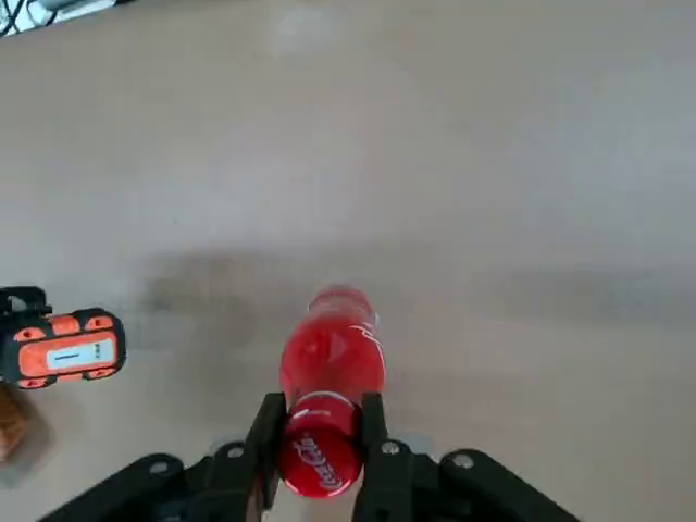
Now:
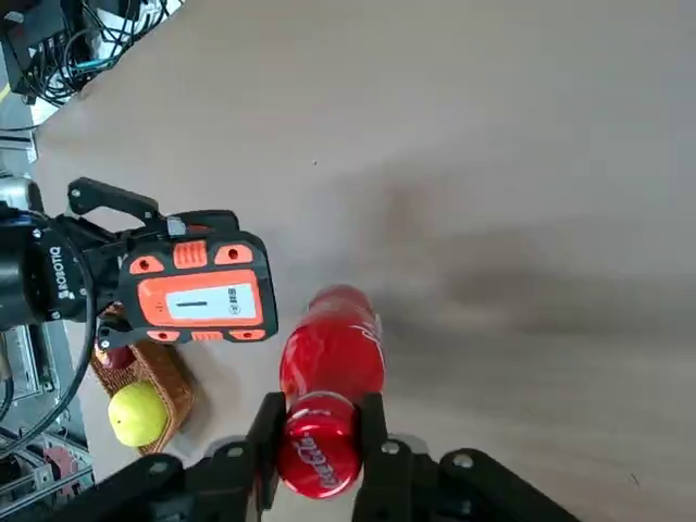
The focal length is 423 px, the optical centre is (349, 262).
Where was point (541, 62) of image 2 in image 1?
[359, 183]
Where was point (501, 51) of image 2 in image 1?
[333, 168]
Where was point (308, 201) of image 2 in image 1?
[167, 252]
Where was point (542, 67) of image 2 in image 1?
[360, 187]
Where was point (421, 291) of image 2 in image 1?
[263, 340]
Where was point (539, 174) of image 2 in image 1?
[354, 263]
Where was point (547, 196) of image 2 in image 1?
[358, 280]
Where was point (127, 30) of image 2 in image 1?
out of view
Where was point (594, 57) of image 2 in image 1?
[392, 189]
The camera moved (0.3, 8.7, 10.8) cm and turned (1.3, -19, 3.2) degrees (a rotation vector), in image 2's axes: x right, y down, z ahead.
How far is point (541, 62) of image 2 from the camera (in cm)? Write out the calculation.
Same point in image 1: (359, 183)
Lens distortion: small
With the camera's turn undone = (359, 183) rotated by (-1.3, 19, -3.2) degrees = (501, 184)
Parallax in y = 184 − 62 = 122 px
Pixels from centre = 184 − 262 = -78 px
Depth = (focal length × move down − pixels from centre × move ahead) ÷ parallax = (423 × 8.7 − (-78) × 10.8) ÷ 122 = (3680.1 − (-842.4)) ÷ 122 = 4522.5 ÷ 122 = 37.1 cm
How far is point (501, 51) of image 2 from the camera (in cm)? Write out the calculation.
Same point in image 1: (333, 168)
Lens distortion: small
With the camera's turn undone = (333, 168) rotated by (-1.3, 19, -3.2) degrees = (471, 171)
Parallax in y = 171 − 51 = 120 px
Pixels from centre = 171 − 262 = -91 px
Depth = (focal length × move down − pixels from centre × move ahead) ÷ parallax = (423 × 8.7 − (-91) × 10.8) ÷ 120 = (3680.1 − (-982.8)) ÷ 120 = 4662.9 ÷ 120 = 38.9 cm
